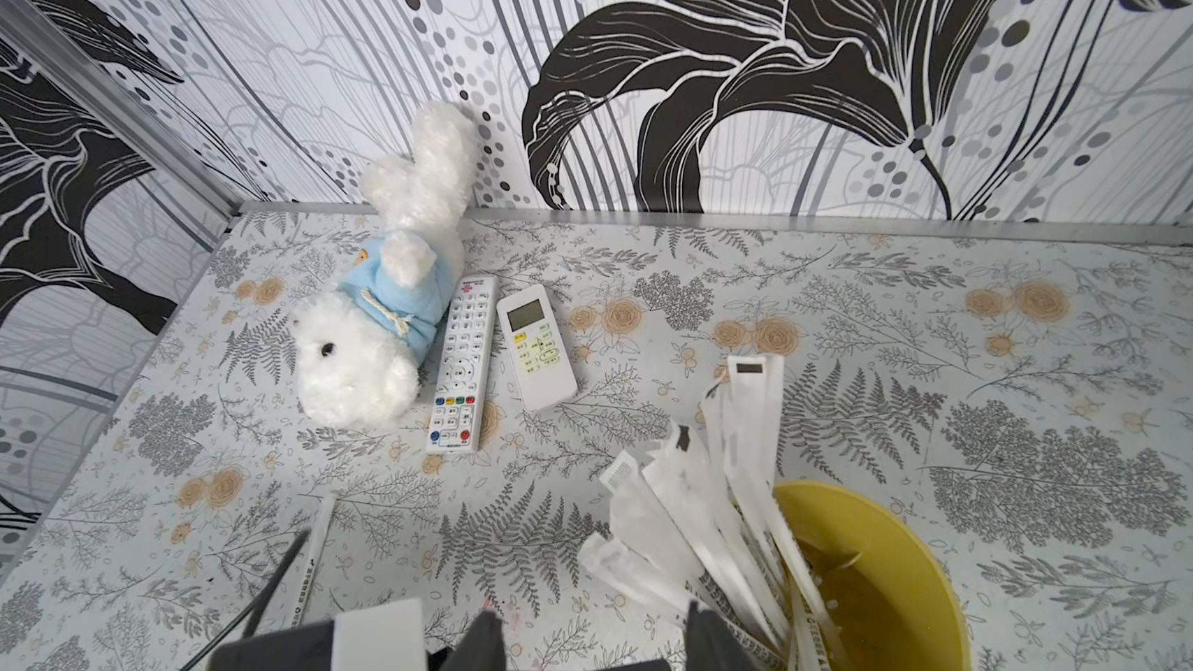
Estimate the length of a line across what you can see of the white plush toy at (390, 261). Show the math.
True size ≈ 30.2 cm
Edge pixels: (329, 425), (451, 104)
Apparent size = √((451 - 329)² + (425 - 104)²) = 343 px
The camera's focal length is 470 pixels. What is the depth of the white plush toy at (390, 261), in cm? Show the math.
Distance from the camera = focal length × true size / apparent size = 470 × 30.2 / 343 = 41.4 cm
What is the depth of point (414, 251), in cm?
38.8
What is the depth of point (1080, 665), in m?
0.29
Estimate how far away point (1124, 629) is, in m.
0.30
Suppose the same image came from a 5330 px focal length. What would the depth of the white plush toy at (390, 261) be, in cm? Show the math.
Distance from the camera = focal length × true size / apparent size = 5330 × 30.2 / 343 = 469.3 cm
